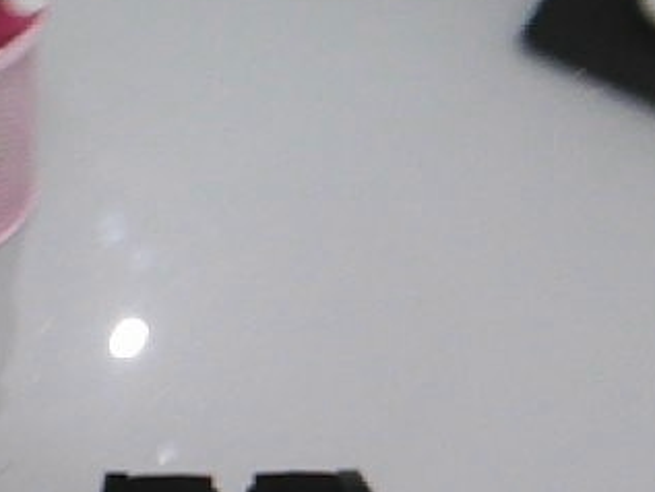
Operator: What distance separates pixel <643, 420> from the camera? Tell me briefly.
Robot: Pixel <643, 420> has a depth from the camera of 41.7 cm.
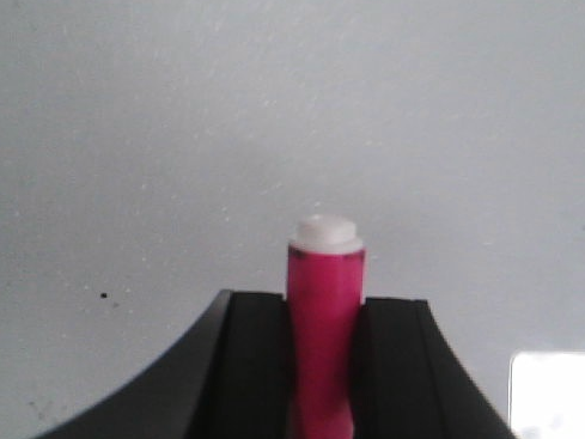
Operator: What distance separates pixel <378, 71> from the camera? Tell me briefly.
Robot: Pixel <378, 71> has a depth from the camera of 15.2 cm.
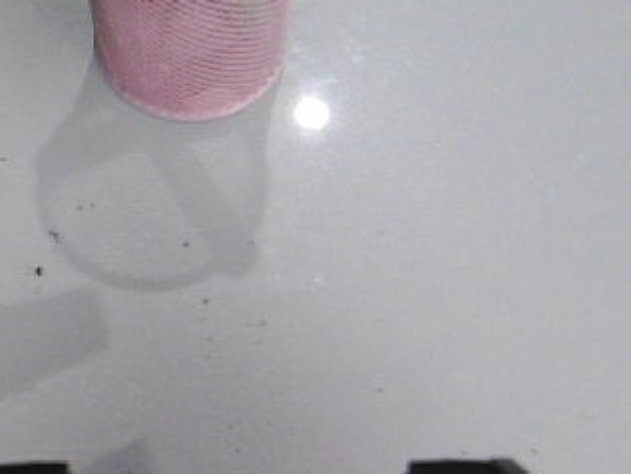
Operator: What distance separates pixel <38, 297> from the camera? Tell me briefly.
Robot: Pixel <38, 297> has a depth from the camera of 36.3 cm.
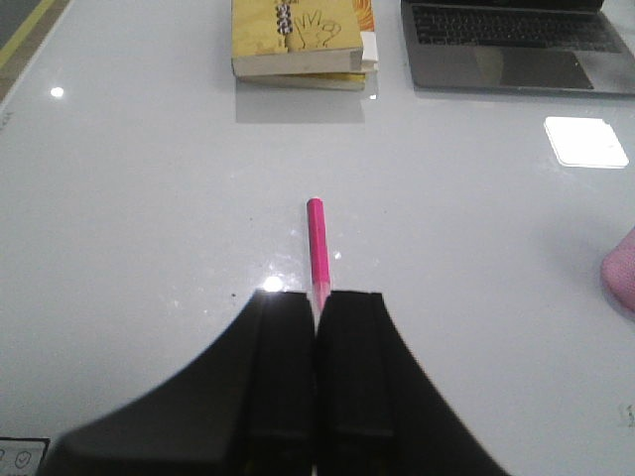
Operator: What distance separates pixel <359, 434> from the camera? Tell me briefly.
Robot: Pixel <359, 434> has a depth from the camera of 7.2 cm.
